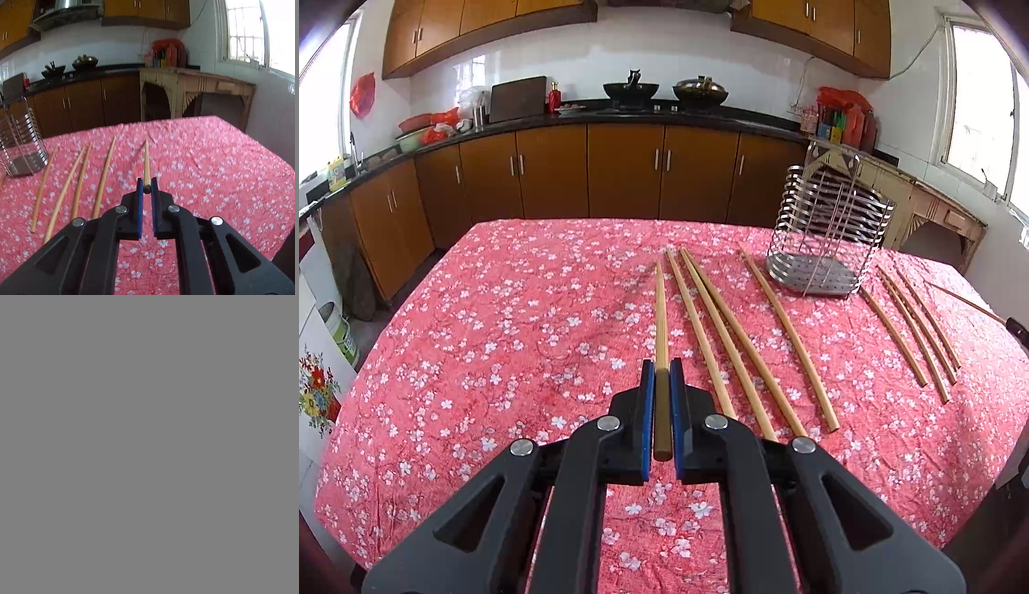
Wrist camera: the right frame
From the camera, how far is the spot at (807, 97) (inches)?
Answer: Roughly 58.2 inches from the viewpoint.
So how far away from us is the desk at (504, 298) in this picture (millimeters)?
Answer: I'd estimate 262 millimeters.
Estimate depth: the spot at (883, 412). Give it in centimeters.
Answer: I'd say 17.8 centimeters.
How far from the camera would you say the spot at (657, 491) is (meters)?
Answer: It's 0.139 meters away.
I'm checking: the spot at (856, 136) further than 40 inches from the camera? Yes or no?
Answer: yes
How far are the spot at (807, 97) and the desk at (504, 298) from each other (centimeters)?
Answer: About 226.7 centimeters, straight-line.
